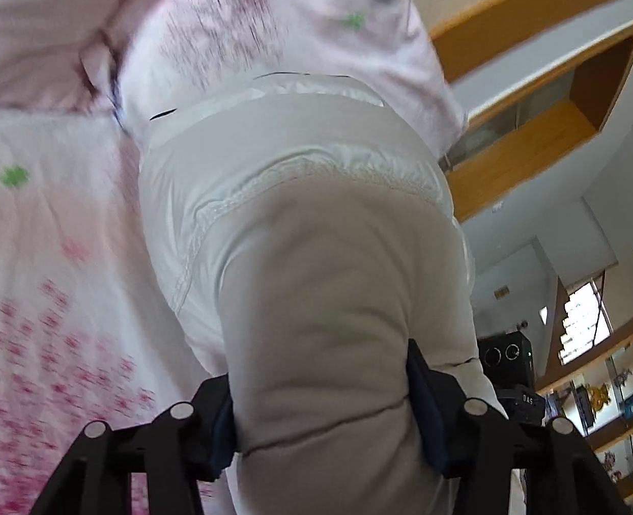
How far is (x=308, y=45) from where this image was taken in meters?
0.27

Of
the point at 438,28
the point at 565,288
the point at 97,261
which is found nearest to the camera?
the point at 97,261

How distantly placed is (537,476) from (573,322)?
4736 millimetres

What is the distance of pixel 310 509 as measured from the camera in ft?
0.22

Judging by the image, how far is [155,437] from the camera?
0.209 ft

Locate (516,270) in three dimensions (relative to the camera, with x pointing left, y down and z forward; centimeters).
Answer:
(-284.3, 15.7, 381.2)

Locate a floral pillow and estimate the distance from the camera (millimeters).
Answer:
[275, 27], 242 millimeters

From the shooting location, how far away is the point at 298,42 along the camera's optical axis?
26.1 centimetres

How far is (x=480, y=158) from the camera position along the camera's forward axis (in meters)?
1.54

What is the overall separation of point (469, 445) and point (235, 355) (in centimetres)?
7.3

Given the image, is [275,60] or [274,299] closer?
[274,299]

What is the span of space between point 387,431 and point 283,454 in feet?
0.10

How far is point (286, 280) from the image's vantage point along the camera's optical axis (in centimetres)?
9.3

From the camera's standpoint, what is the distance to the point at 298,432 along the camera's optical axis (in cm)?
7.8

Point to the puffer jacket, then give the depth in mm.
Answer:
(310, 256), 96 mm

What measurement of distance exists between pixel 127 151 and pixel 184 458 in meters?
0.28

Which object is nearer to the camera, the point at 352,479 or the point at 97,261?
the point at 352,479

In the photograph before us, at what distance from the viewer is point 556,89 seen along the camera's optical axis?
116.4 cm

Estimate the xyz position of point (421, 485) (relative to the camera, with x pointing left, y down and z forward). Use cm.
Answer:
(-3.0, 6.6, 7.0)
